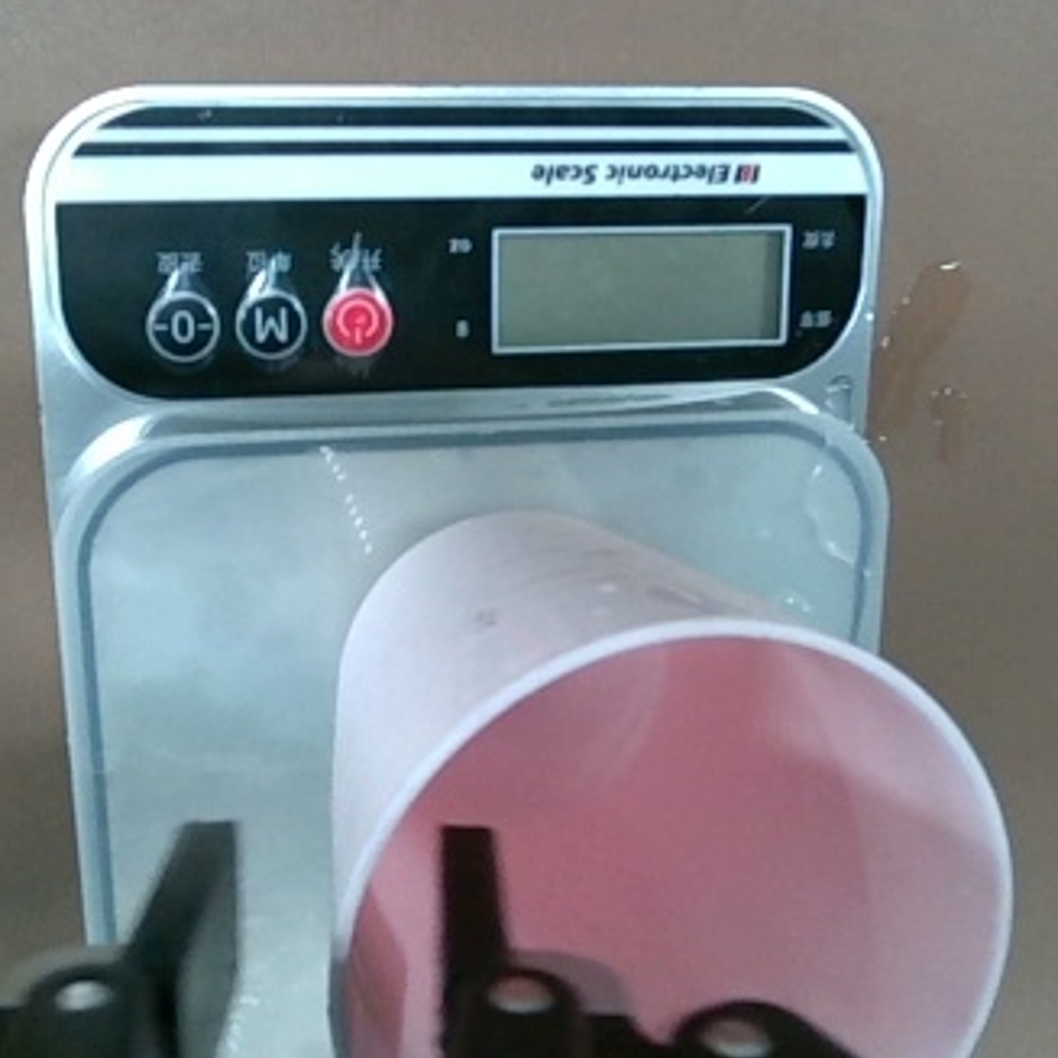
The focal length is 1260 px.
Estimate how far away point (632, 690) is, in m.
0.230
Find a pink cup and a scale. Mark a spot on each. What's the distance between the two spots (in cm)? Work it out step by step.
Pink cup: at (739, 810), depth ~ 20.1 cm
Scale: at (357, 318), depth ~ 21.3 cm
Offset across the image ~ 10.1 cm
Depth offset = 21.3 - 20.1 = 1.2 cm
Distance = sqrt(offset across the image**2 + depth offset**2) = sqrt(10.1**2 + 1.2**2) = 10.2 cm
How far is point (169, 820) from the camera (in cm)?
21.5
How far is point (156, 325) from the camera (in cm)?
20.8
